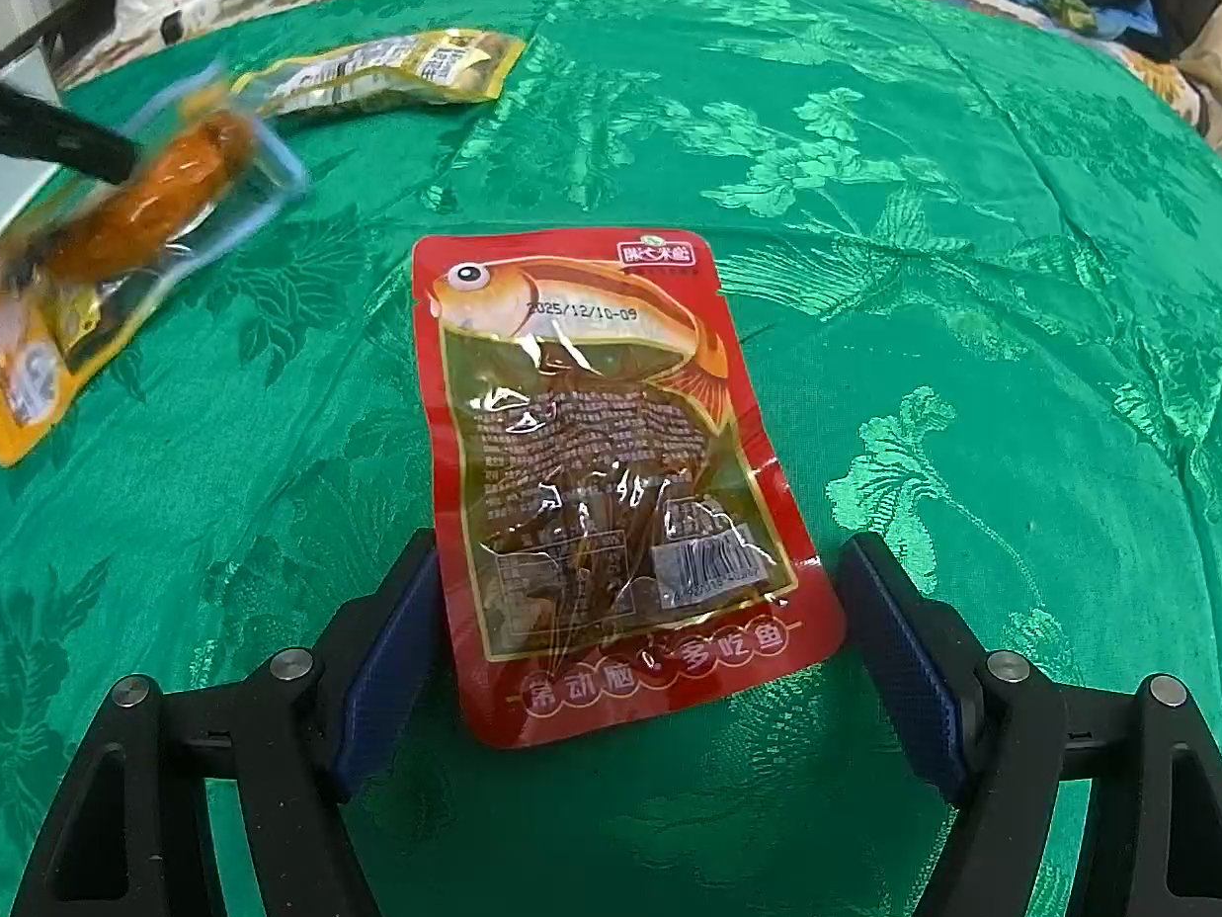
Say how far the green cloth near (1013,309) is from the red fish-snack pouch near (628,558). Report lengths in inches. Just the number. 5.6
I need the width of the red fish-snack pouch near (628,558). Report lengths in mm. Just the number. 73
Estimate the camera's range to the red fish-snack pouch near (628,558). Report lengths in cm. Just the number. 11.4
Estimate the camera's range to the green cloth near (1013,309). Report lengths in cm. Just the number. 16.7
